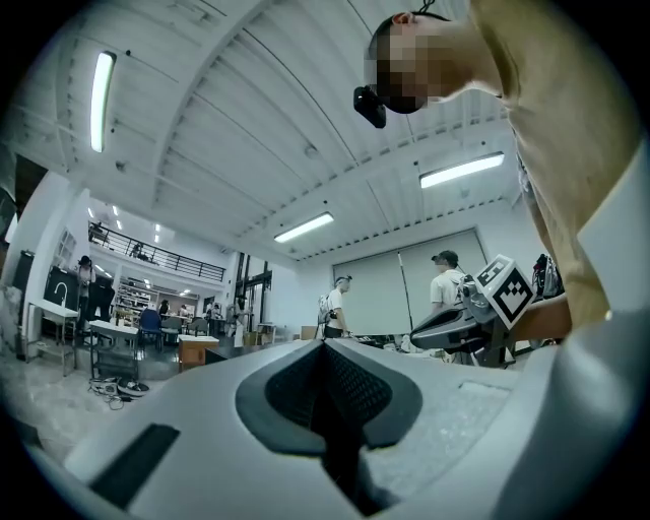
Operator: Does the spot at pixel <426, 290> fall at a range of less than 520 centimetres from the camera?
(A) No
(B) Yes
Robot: B
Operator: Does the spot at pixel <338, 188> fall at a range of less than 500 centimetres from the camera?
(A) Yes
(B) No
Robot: A
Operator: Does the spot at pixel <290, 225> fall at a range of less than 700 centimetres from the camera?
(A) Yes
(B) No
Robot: A
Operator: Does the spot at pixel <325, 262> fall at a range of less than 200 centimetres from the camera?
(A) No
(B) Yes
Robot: A
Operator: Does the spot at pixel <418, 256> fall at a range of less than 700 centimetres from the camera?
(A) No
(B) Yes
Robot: B
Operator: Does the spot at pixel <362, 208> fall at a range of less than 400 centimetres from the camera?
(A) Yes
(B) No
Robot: A
